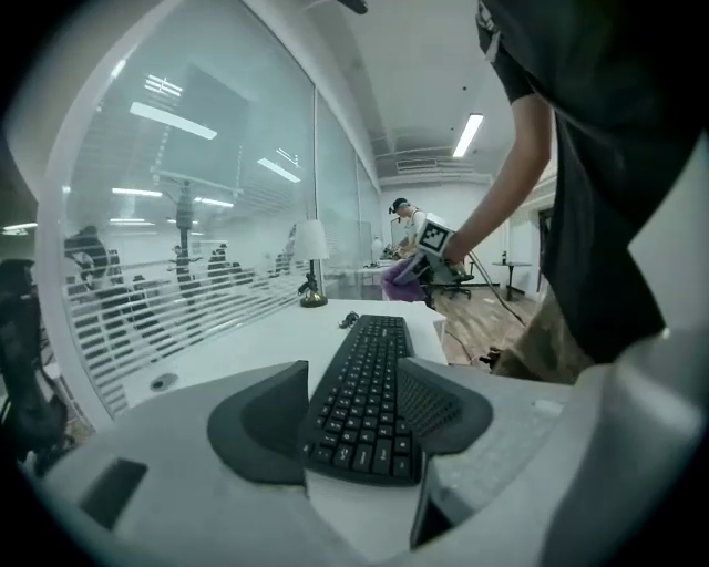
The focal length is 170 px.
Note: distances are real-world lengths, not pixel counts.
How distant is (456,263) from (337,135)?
170.7cm

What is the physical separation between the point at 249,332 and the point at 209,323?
0.416 feet

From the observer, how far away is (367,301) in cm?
75.9

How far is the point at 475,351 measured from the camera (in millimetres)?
1423

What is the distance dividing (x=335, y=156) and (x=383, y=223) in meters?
2.931

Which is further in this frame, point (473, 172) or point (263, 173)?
point (473, 172)

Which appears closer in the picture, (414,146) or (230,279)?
(230,279)

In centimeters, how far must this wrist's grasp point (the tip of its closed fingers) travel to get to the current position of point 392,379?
16.9

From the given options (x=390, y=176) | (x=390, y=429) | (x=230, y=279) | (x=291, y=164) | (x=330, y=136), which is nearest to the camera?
(x=390, y=429)

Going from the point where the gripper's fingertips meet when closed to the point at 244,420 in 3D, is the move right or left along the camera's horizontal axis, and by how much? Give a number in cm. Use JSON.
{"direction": "left", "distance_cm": 4.3}

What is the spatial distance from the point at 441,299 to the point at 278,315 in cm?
342.9

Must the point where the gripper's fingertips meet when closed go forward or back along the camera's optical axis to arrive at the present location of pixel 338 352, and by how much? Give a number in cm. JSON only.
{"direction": "forward", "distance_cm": 20.9}

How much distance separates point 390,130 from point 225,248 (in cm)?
352.8

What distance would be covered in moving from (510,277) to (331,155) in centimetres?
397.6

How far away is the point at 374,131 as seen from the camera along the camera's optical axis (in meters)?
2.483

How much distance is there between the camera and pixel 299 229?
0.666 metres

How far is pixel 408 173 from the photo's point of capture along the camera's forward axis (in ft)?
10.997

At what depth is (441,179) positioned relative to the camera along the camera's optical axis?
135.61 inches

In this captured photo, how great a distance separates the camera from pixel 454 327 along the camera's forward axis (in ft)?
6.580

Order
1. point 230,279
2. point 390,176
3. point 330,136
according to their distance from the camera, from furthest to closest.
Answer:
point 390,176
point 330,136
point 230,279

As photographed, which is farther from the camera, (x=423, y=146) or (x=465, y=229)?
(x=423, y=146)

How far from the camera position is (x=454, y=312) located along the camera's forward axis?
251.7 centimetres

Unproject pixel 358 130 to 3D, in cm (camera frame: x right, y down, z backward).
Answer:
(5.5, -219.1, -192.4)

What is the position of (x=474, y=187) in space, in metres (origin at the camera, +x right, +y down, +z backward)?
(3.064, -2.412, -3.405)

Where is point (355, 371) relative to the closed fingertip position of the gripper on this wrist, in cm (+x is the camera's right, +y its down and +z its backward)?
(-0.7, 9.7, -15.1)

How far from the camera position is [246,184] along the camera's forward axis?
20.58 inches

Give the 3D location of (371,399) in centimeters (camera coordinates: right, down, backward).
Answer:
(2.3, 16.0, -20.0)
